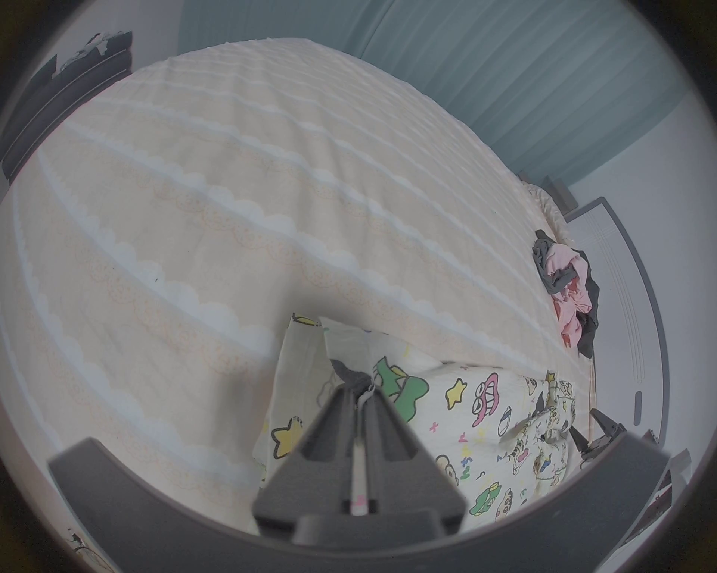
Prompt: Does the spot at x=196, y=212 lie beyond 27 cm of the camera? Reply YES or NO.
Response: NO

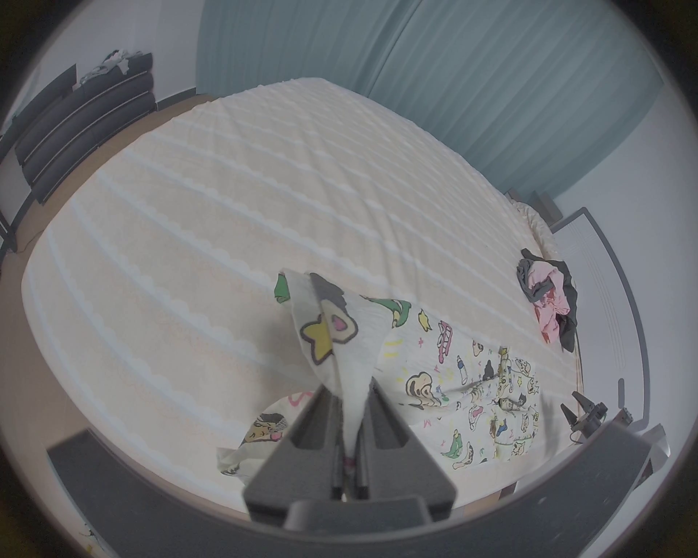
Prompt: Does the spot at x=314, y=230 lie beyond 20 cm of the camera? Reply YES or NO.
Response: YES

